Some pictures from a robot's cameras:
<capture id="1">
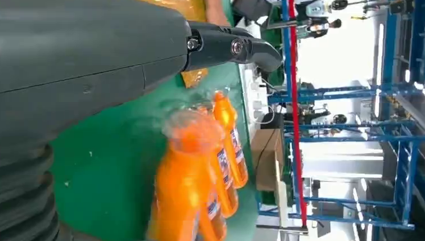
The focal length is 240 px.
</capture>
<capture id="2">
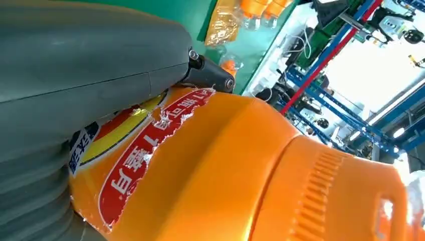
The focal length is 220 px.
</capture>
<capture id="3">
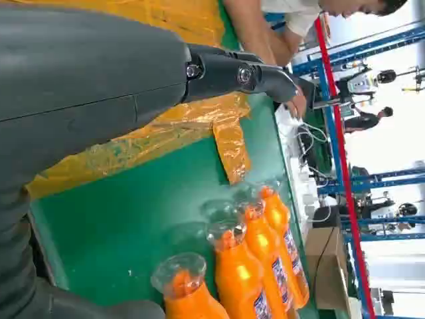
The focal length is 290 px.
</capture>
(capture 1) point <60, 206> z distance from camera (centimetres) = 27.1
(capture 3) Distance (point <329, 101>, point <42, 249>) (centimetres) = 244.3
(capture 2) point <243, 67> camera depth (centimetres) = 76.0
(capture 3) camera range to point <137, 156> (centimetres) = 33.5
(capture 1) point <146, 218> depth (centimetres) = 40.7
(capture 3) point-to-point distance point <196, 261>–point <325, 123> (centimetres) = 245.0
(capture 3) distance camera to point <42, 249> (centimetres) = 22.6
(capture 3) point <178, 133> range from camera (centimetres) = 41.6
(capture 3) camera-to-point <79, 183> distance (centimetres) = 26.6
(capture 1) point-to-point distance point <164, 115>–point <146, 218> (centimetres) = 18.4
